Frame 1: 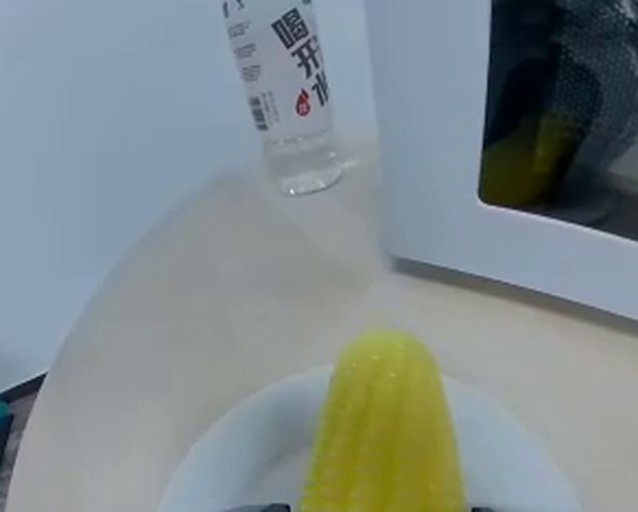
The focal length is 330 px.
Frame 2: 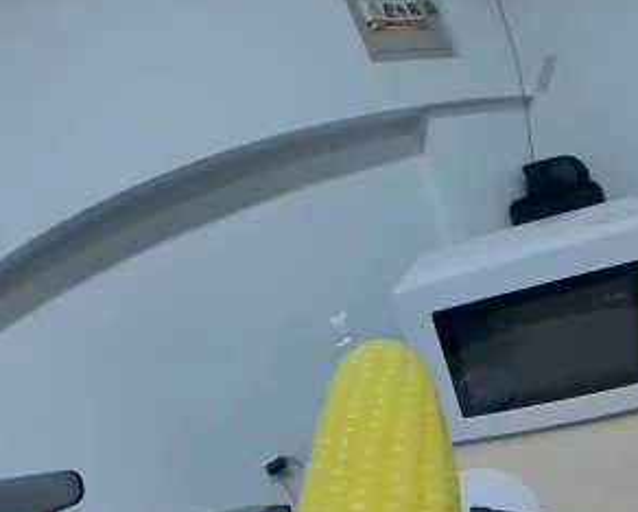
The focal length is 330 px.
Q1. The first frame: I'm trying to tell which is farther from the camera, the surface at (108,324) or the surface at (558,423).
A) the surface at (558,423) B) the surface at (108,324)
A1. B

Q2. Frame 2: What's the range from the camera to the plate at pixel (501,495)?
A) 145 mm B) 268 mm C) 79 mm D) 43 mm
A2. B

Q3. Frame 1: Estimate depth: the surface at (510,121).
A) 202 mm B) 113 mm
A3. B

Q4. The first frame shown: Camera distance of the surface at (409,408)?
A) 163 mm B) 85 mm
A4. B

